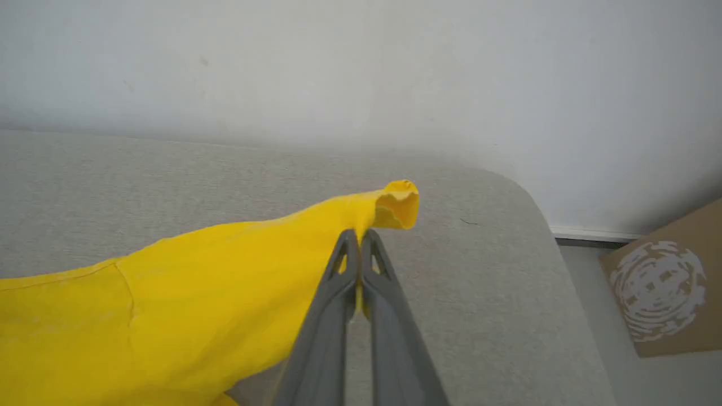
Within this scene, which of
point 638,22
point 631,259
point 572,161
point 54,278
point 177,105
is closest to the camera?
point 54,278

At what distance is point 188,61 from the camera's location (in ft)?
1.15

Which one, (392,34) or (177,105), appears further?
(177,105)

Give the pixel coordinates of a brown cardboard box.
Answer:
[659, 288]

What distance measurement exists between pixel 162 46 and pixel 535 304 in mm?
509

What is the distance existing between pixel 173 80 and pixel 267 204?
0.25m

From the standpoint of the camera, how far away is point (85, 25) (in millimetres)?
313

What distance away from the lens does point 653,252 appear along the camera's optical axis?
54.4 cm

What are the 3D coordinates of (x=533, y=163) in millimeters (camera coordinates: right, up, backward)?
(301, 67, -475)

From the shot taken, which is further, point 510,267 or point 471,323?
point 510,267

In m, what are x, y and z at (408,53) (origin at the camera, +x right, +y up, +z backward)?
(0.059, 0.178, -0.330)

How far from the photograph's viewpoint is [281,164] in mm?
330

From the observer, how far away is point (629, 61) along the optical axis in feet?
1.04

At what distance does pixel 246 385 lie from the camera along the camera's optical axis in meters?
0.19

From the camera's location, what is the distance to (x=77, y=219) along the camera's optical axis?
25.3 centimetres

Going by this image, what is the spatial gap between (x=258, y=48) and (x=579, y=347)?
46.5 centimetres

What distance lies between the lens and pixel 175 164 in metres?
0.31

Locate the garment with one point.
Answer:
(225, 271)

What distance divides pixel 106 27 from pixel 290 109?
0.761ft
